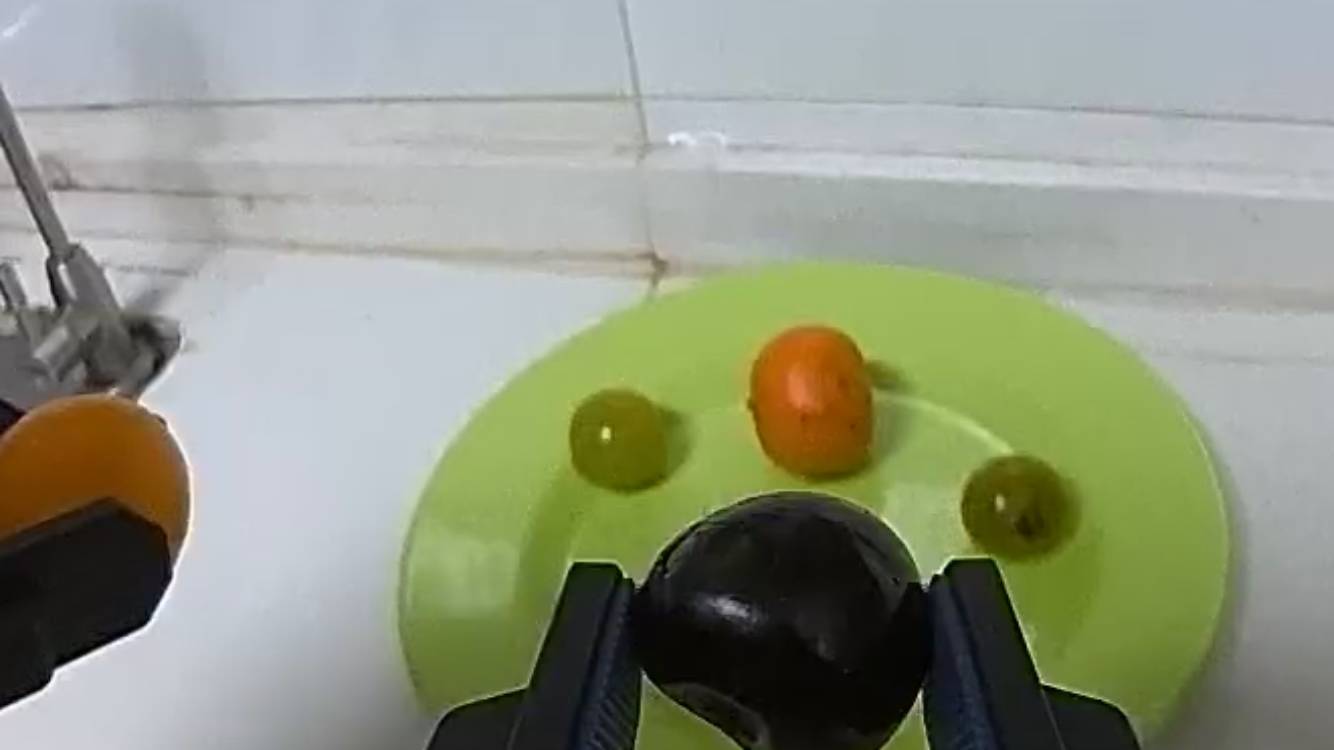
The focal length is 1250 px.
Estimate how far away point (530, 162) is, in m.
0.450
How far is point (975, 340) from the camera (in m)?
0.379
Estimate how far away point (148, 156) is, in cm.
50.4
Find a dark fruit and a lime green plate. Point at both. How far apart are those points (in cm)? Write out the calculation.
Dark fruit: pixel (779, 619), depth ≈ 11.2 cm
Lime green plate: pixel (981, 372), depth ≈ 37.1 cm
Difference across the image ≈ 6.1 cm
Depth difference = 37.1 − 11.2 = 25.9 cm
Distance = √(difference across the image² + depth difference²) = √(6.1² + 25.9²) = 26.6 cm
